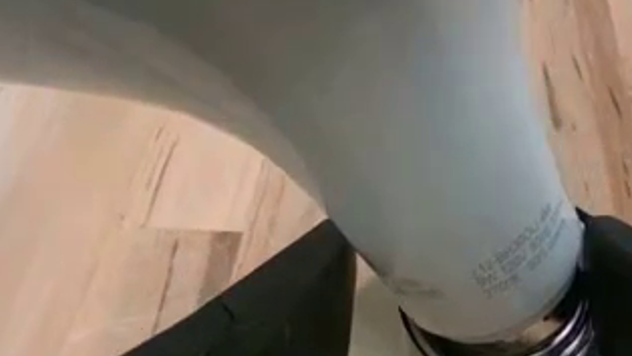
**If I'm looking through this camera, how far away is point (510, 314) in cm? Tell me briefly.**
Maybe 9.8 centimeters.

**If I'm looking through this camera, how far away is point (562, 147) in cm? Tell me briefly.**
Maybe 22.1 centimeters.

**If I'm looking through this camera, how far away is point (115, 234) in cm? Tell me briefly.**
Maybe 23.0 centimeters.

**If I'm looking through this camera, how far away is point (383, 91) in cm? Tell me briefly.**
Maybe 7.3 centimeters.

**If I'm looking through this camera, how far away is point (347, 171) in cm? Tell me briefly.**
Maybe 8.2 centimeters.

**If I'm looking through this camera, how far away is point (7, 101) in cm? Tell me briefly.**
Maybe 28.1 centimeters.

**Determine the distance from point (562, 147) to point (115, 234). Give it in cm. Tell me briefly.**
roughly 15.5 centimeters

